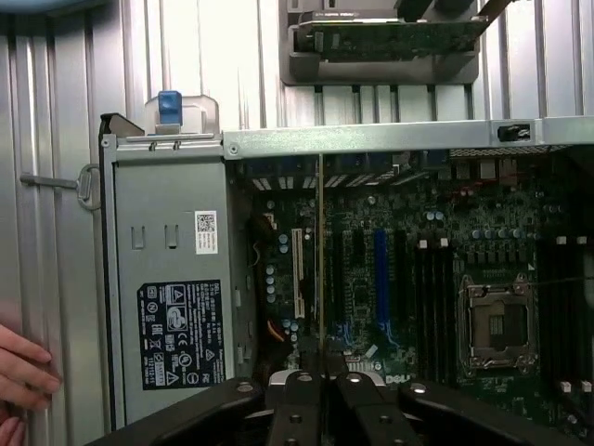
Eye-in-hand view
the spot at pixel x=23, y=366 distance from lens - 36 centimeters.
depth difference (the spot at pixel x=459, y=212 farther than the spot at pixel x=201, y=380) - 15 centimeters.
camera range to the spot at pixel x=255, y=78 - 38 centimeters.
the spot at pixel x=278, y=92 or the spot at pixel x=233, y=391 in front - The spot at pixel x=233, y=391.
the spot at pixel x=17, y=113 distance to camera - 38 centimeters.
3D distance between the spot at pixel x=459, y=212 and the spot at pixel x=233, y=391 - 33 centimeters.
